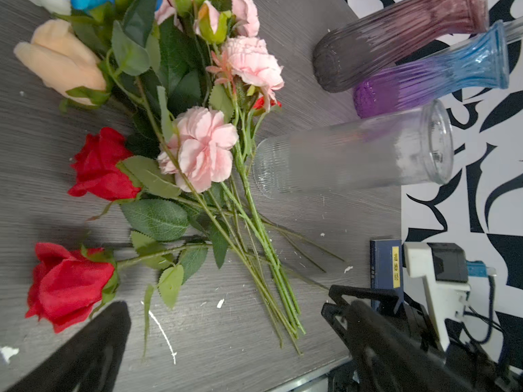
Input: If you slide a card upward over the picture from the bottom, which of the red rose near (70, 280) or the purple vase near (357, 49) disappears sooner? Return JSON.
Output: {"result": "the red rose"}
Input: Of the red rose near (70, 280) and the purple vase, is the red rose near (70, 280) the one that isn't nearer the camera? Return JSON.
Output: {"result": "no"}
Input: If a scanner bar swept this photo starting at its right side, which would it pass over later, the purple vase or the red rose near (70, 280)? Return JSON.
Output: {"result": "the red rose"}
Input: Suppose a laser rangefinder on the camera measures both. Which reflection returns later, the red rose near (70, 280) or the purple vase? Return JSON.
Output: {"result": "the purple vase"}
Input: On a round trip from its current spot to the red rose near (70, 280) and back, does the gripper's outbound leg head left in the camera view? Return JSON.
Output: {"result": "yes"}
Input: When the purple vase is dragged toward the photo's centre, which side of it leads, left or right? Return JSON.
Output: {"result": "left"}
